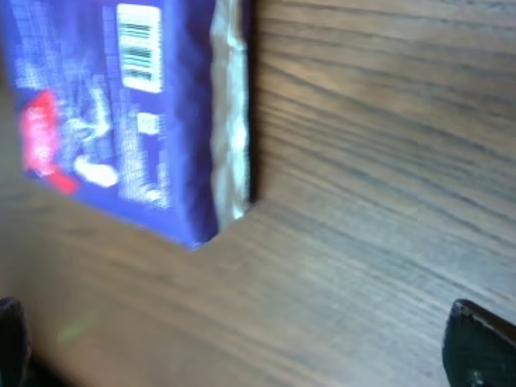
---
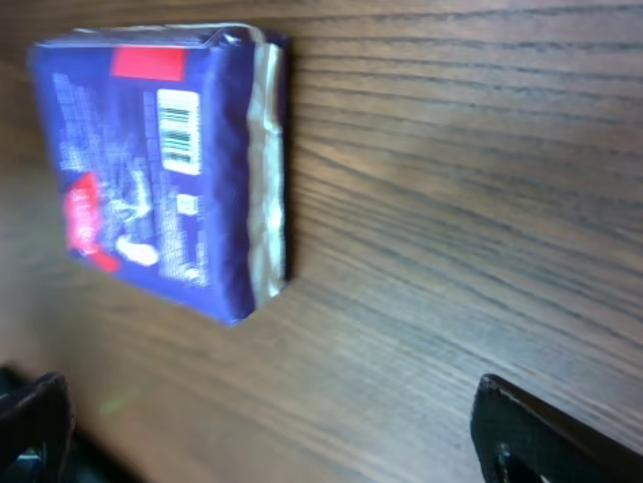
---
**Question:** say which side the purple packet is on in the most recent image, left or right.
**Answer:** left

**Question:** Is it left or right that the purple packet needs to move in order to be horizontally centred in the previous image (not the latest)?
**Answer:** right

